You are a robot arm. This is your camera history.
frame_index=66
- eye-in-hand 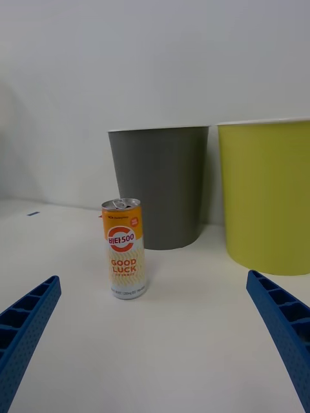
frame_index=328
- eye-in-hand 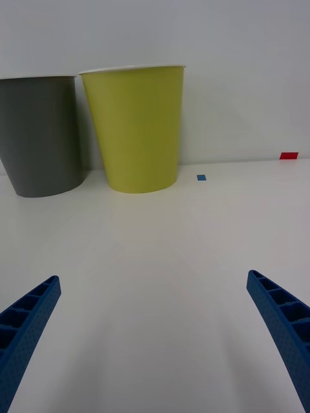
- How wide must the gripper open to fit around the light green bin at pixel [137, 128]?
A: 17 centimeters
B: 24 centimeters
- A
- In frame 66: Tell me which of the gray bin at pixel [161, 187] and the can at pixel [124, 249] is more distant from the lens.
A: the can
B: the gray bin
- B
